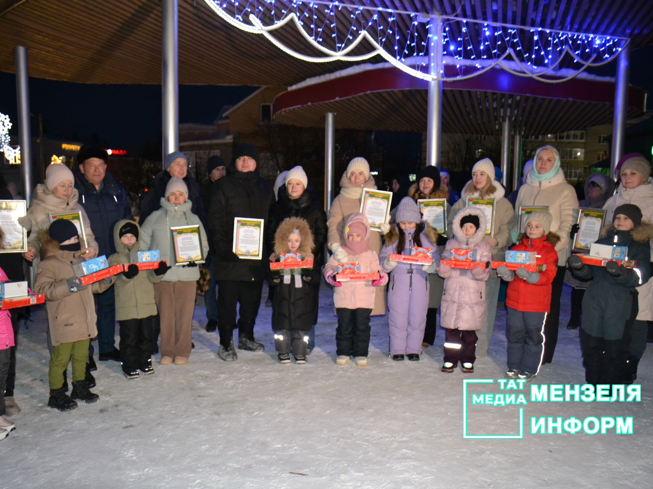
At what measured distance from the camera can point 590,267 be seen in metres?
4.40

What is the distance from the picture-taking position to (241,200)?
17.2ft

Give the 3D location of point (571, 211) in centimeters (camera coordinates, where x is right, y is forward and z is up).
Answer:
(219, 492, 30)

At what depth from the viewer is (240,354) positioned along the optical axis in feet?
17.8

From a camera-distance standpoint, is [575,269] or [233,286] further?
[233,286]

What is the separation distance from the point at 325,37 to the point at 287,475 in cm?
667

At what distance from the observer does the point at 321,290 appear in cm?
903

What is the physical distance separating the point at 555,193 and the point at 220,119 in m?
33.1

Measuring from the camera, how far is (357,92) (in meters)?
9.07

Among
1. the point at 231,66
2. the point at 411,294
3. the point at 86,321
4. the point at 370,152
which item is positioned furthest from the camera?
the point at 370,152

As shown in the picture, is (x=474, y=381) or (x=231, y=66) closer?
(x=474, y=381)

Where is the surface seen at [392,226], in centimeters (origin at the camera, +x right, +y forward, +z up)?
(63, 525, 17)

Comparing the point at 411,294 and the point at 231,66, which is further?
the point at 231,66

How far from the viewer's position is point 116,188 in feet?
16.7

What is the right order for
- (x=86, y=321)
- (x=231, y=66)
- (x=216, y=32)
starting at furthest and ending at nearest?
(x=231, y=66)
(x=216, y=32)
(x=86, y=321)

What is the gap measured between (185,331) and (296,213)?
60.1 inches

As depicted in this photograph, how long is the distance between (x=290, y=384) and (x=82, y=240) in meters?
2.05

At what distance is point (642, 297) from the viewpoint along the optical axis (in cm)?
452

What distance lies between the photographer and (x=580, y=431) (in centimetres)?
364

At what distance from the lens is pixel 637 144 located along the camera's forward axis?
26.7 m

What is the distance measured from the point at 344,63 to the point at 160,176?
5226 mm

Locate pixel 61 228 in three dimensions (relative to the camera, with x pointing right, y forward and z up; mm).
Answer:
(-1920, 3892, 115)

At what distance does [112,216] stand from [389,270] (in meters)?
2.61
